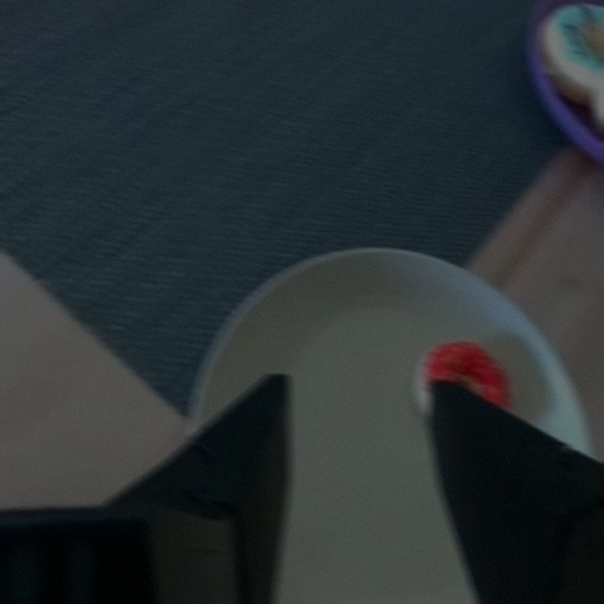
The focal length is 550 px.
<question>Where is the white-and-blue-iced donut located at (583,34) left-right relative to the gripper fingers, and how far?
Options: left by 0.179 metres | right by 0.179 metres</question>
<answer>right by 0.179 metres</answer>
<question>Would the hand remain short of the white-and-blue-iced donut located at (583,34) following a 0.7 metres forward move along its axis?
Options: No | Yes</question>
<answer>No</answer>
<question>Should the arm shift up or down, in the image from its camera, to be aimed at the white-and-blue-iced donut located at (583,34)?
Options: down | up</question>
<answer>up</answer>
